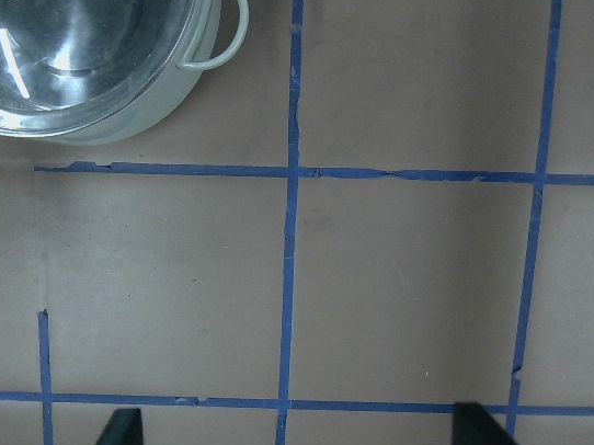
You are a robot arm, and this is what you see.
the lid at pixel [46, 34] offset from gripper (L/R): left 19 centimeters
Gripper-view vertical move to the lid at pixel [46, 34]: up
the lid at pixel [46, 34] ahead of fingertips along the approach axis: 28 centimeters
